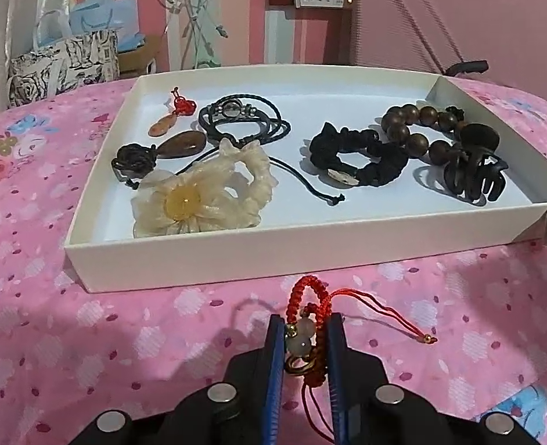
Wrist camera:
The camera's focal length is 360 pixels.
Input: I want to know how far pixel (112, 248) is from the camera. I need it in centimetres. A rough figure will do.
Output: 15 centimetres or so.
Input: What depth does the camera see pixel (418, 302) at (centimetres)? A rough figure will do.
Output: About 17 centimetres from the camera.
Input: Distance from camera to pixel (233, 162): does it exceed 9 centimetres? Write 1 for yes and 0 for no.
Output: 1
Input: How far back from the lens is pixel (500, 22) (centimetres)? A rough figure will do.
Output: Maybe 91 centimetres.
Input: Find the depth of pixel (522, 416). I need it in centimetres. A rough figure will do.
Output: Roughly 11 centimetres from the viewpoint.
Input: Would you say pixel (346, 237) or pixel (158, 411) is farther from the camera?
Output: Farther: pixel (346, 237)
